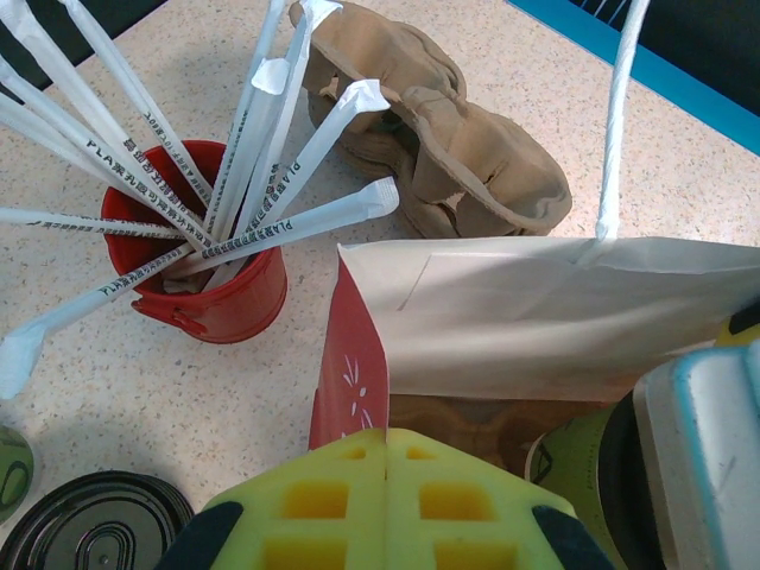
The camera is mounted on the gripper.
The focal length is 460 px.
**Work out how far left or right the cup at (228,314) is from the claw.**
left by 0.09 meters

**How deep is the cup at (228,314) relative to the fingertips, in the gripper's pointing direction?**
about 0.17 meters

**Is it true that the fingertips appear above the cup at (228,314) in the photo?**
no

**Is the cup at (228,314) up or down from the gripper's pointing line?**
down

